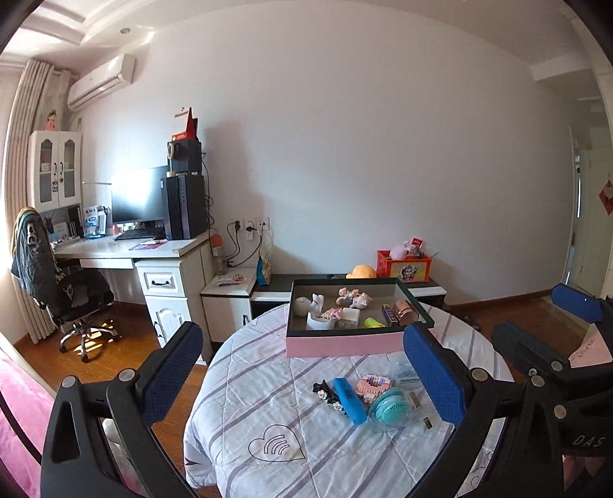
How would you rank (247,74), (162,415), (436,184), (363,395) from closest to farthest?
(162,415) → (363,395) → (247,74) → (436,184)

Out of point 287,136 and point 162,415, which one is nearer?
point 162,415

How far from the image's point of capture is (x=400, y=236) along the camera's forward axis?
162.7cm

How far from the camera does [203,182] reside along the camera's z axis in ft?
4.735

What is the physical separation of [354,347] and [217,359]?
25.6 centimetres

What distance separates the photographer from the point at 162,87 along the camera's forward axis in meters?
1.322

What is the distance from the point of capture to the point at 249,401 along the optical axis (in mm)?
302

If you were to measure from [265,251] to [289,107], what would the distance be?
98.9 cm

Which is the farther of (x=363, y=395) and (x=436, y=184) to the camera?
(x=436, y=184)

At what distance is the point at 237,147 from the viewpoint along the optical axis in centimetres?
146.7

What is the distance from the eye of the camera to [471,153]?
58.33 inches

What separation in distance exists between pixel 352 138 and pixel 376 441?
1597 mm

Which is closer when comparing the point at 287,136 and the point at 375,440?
the point at 375,440

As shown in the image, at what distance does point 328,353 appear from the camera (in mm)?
411

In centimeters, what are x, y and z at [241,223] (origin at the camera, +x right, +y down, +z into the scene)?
(-43.9, -17.3, 158.7)

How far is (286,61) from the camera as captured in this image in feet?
4.349

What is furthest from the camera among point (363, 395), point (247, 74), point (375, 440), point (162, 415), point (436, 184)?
point (436, 184)

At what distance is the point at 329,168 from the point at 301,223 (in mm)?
404

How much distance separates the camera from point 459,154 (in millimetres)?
1486

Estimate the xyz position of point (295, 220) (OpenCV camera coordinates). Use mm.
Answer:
(-70, -187, 1592)

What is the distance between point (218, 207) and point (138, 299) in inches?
47.56

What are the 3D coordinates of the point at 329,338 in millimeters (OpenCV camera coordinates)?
(40, 156, 403)

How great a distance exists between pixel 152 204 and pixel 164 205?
301 millimetres
